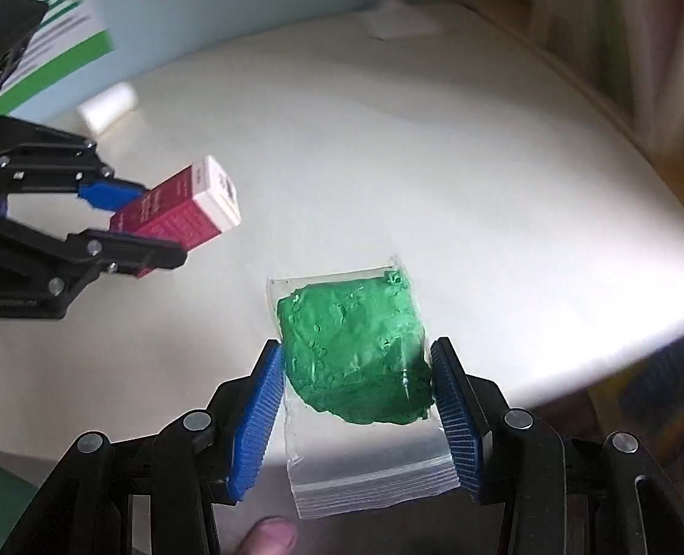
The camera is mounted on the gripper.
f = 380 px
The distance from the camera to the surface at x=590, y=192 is 0.262 meters.
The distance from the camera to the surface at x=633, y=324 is 0.199 meters.
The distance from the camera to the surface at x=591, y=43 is 0.320 meters.
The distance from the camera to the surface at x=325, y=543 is 0.749 meters.
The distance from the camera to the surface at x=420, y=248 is 0.260 meters.
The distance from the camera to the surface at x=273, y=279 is 0.264 meters.
